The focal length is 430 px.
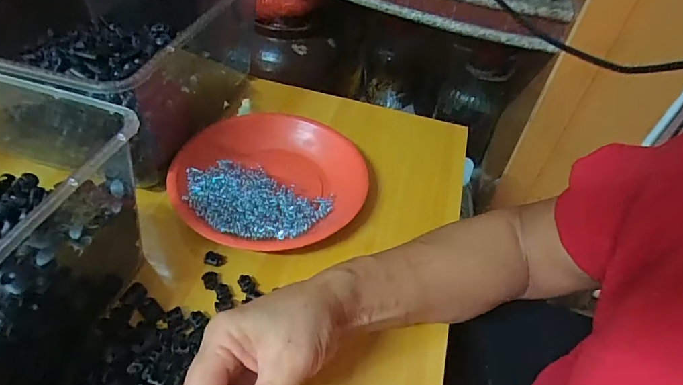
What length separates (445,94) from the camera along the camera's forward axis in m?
1.19

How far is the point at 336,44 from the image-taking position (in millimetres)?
1213

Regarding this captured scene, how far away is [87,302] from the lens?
338 mm

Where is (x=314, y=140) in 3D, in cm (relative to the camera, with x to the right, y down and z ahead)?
(-3.2, -6.1, 50.1)

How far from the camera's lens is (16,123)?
1.437ft

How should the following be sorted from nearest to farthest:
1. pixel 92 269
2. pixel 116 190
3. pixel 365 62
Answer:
pixel 116 190
pixel 92 269
pixel 365 62

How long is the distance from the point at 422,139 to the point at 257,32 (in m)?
0.68

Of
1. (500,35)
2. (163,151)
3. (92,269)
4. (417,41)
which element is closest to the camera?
(92,269)

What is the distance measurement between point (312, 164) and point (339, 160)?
35mm

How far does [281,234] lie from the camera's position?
0.40 m

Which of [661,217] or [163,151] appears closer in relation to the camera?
[661,217]

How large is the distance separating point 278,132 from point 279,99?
10.5 centimetres

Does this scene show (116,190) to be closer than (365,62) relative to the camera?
Yes

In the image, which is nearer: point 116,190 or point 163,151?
point 116,190

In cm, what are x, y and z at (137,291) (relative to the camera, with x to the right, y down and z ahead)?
(-16.7, 8.1, 35.0)

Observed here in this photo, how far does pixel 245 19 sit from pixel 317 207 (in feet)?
2.51

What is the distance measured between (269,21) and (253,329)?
3.244ft

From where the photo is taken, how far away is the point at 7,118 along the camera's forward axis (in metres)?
0.45

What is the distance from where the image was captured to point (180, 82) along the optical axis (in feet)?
1.43

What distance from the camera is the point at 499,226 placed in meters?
0.37

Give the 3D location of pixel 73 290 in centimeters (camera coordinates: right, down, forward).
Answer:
(-21.2, 7.8, 33.7)

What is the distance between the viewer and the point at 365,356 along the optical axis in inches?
13.29

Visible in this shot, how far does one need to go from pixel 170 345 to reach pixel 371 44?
1.09m
